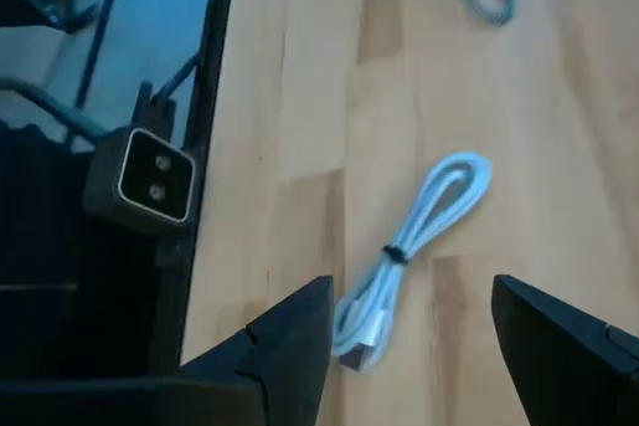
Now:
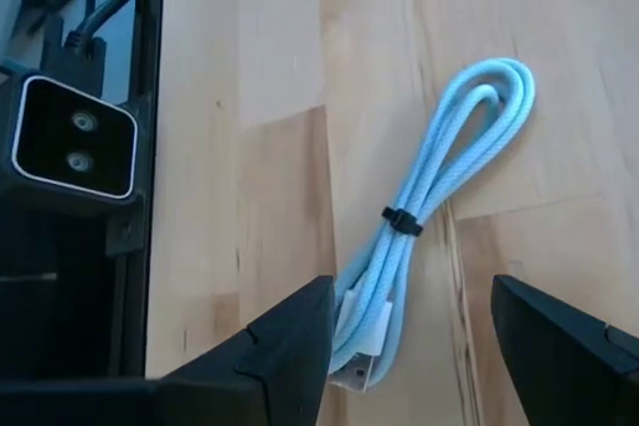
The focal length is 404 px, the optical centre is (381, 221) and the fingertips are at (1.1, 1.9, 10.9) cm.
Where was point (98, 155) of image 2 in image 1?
[168, 189]
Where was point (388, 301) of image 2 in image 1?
[382, 309]
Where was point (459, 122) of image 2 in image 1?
[439, 192]
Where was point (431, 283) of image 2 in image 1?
[412, 300]
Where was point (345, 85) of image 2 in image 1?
[360, 155]
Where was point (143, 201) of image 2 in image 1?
[192, 226]
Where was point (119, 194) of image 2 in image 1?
[178, 218]
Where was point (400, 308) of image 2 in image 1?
[390, 315]
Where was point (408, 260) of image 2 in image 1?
[399, 282]
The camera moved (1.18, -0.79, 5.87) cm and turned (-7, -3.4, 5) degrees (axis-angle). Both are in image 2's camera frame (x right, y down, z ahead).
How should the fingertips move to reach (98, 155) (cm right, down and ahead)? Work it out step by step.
In image 1: (168, 189)
Lens distortion: small
Corrected for the turn = (168, 189) rotated by (7, 3.4, -5) degrees = (191, 158)
Shift in x = 191 - 98 = 93 px
Pixels from centre = 191 - 381 = -190 px
Depth = (focal length × move right - pixels from centre × move ahead) / shift = (404 × 1.18 - (-190) × 5.87) / 93 = (476.72 - (-1115.3)) / 93 = 1592.02 / 93 = 17.1 cm
Right of the camera ≈ -12.1 cm
Down from the camera ≈ -2.8 cm
Offset = (right, down, depth) - fingertips = (-12.1, -2.8, 17.1) - (1.1, 1.9, 10.9) = (-13.2, -4.7, 6.2) cm
Would the fingertips close on that exact spot? no
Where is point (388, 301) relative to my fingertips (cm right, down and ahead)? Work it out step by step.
In image 1: (382, 309)
Lens distortion: small
Corrected for the turn = (382, 309) rotated by (7, 3.4, -5) degrees = (411, 257)
Shift in y = 257 - 301 = -44 px
Pixels from centre = 257 - 221 = 36 px
Depth = (focal length × move down - pixels from centre × move ahead) / shift = (404 × (-0.79) - 36 × 5.87) / (-44) = (-319.16 - 211.32) / (-44) = -530.48 / (-44) = 12.1 cm
Right of the camera = (x - centre x) × depth / focal length = (388 - 381) × 12.1 / 404 = 0.2 cm
Down from the camera = (y - centre y) × depth / focal length = (301 - 221) × 12.1 / 404 = 2.4 cm
Offset = (right, down, depth) - fingertips = (0.2, 2.4, 12.1) - (1.1, 1.9, 10.9) = (-0.9, 0.5, 1.2) cm
Would the fingertips close on that exact spot? maybe
